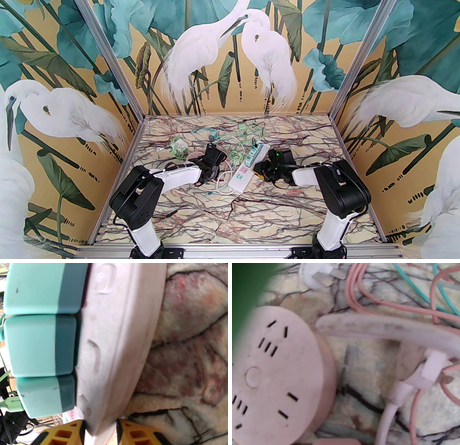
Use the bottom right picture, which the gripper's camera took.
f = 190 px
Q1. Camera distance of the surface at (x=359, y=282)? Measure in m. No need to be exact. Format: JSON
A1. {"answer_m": 0.14}

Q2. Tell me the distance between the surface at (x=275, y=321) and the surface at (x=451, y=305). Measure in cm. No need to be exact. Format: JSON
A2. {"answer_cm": 12}

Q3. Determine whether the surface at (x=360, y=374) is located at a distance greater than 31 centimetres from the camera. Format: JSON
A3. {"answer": false}

